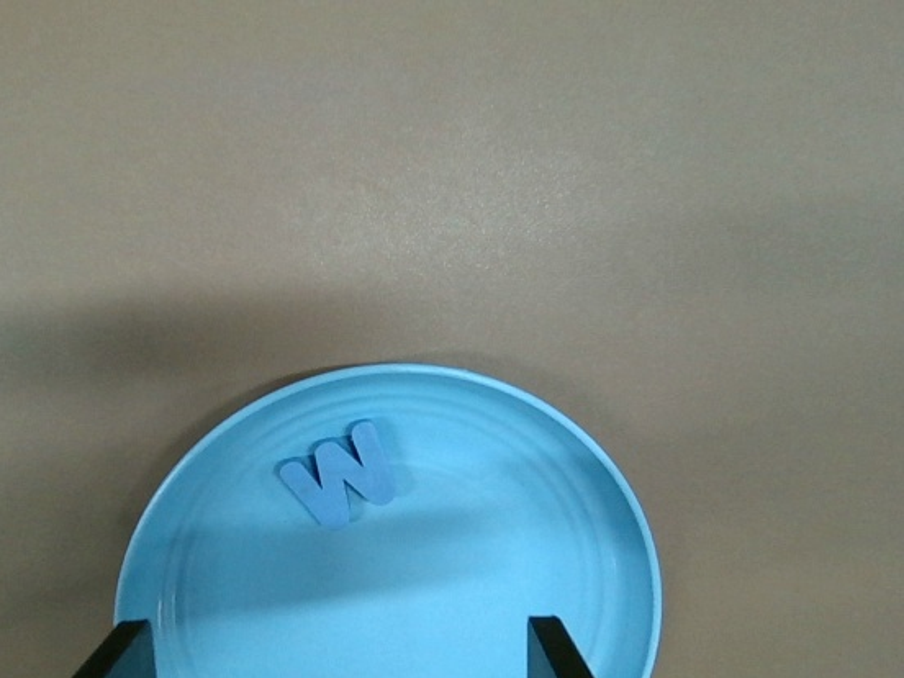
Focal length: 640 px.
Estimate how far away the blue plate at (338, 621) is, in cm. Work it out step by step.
Physical size ≈ 18.9 cm
Edges: (122, 575), (657, 575)
Apparent size = 657 - 122 = 535 px
Depth = focal length * physical size / apparent size = 640 * 18.9 / 535 = 22.6 cm
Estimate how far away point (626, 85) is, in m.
0.224
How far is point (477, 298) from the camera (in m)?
0.233
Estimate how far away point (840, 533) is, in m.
0.261
